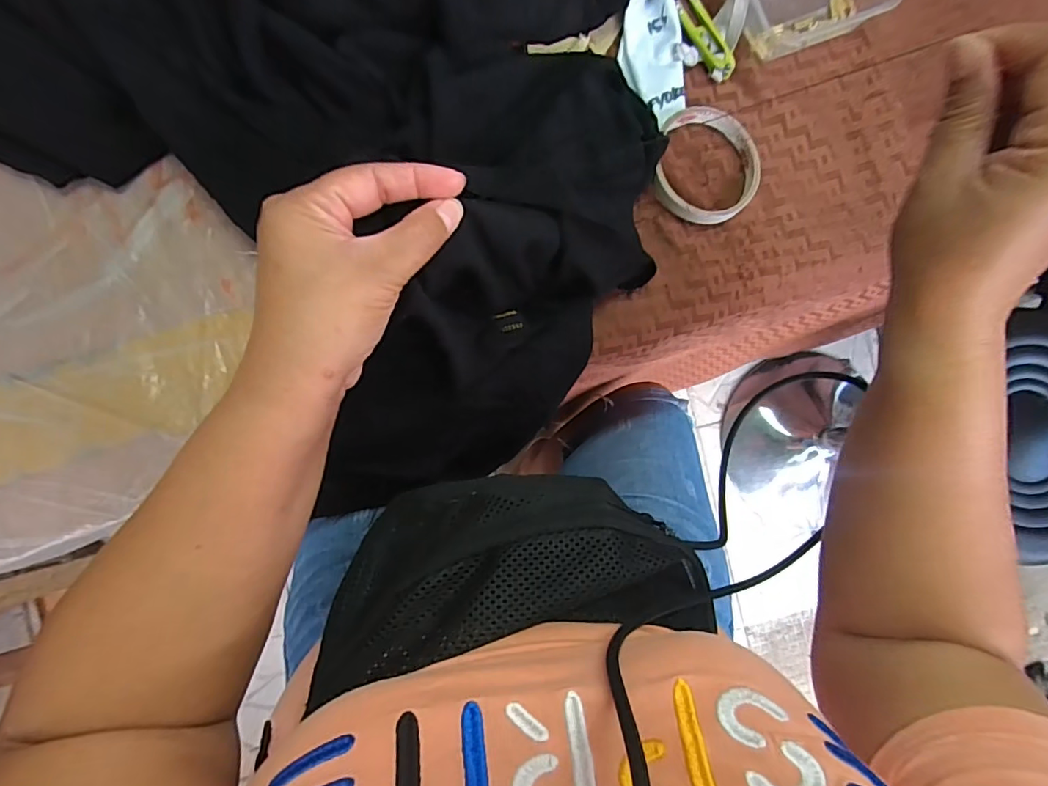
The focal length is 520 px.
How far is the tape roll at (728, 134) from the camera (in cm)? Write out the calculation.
Opposite edges: (708, 106), (708, 227)
True span ≈ 8.9 cm
Apparent span = 227 − 106 = 121 px
Depth = focal length × true span / apparent span = 520 × 8.9 / 121 = 38.2 cm
